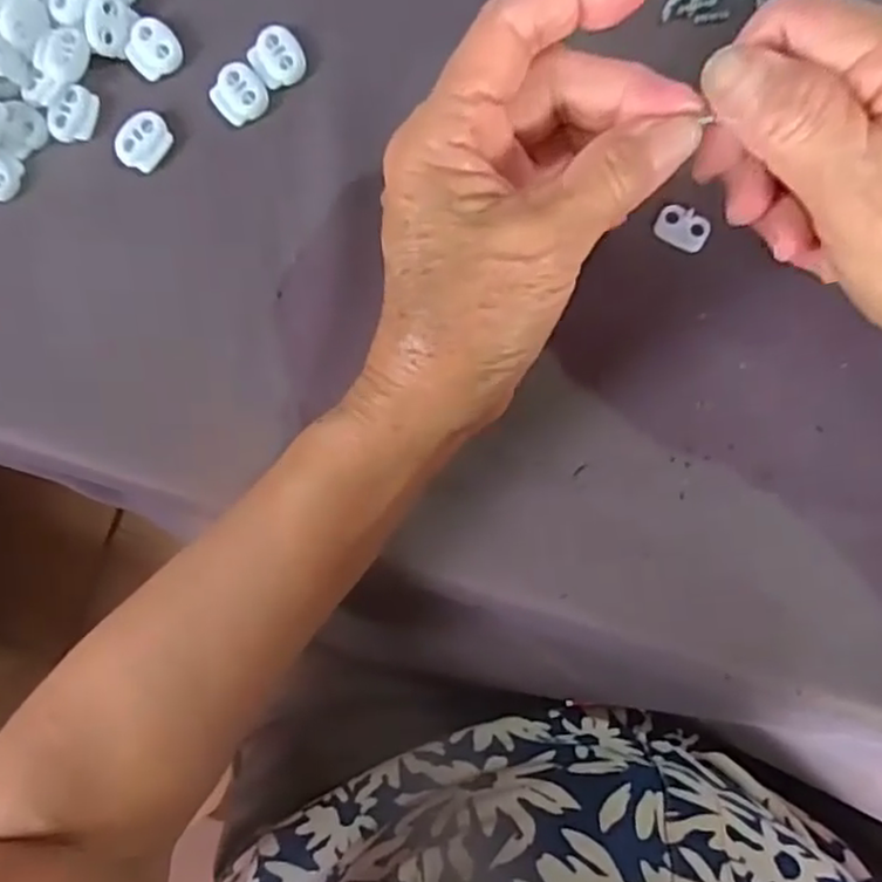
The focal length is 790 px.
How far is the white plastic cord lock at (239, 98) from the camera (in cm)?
30.4
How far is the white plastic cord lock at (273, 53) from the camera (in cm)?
30.2
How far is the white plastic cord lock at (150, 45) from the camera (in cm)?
30.7
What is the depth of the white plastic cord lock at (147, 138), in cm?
30.9
